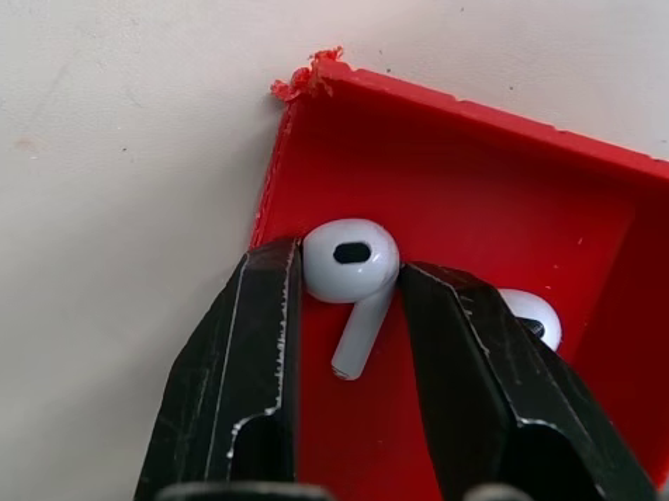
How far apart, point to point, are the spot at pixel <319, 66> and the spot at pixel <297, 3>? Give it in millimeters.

20

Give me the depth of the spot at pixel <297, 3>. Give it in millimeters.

96

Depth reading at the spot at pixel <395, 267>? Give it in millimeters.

99

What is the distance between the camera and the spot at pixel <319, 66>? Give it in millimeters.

83

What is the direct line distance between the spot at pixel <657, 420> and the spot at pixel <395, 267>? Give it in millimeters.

49

